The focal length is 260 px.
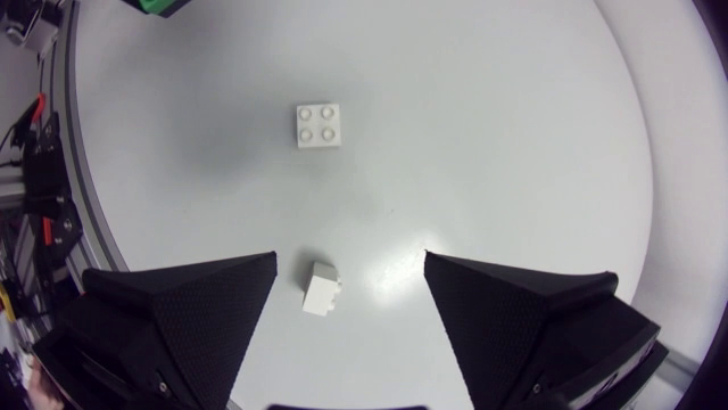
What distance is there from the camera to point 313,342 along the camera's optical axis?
21.2cm

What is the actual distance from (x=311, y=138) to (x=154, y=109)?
164mm

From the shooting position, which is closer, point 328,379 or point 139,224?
point 139,224

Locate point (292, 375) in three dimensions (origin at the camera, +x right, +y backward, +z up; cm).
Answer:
(-6.4, -21.3, -18.9)

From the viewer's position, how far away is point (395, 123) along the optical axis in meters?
0.204

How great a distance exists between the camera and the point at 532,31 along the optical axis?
211 millimetres

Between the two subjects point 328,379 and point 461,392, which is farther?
point 461,392

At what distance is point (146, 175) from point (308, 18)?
0.208 m

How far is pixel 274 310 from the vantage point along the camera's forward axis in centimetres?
20.7

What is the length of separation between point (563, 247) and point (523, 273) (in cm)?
27.3

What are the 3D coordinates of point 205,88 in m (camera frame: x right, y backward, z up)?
(-0.130, -0.187, 0.090)

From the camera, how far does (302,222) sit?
203 millimetres

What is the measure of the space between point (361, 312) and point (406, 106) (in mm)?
183

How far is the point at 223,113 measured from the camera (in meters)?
0.190

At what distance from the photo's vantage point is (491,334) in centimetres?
6.0

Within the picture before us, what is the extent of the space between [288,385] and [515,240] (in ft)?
0.930

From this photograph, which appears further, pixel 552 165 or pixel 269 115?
pixel 552 165

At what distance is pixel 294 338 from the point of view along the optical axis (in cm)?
21.0

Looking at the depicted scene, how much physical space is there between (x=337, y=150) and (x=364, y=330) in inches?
6.42

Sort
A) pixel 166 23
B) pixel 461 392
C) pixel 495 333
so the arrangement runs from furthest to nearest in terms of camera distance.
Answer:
pixel 461 392
pixel 166 23
pixel 495 333

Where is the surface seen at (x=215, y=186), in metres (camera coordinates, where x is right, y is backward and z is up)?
(-0.116, -0.194, 0.005)

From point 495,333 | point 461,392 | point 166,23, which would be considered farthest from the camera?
point 461,392

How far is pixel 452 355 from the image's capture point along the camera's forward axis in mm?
230
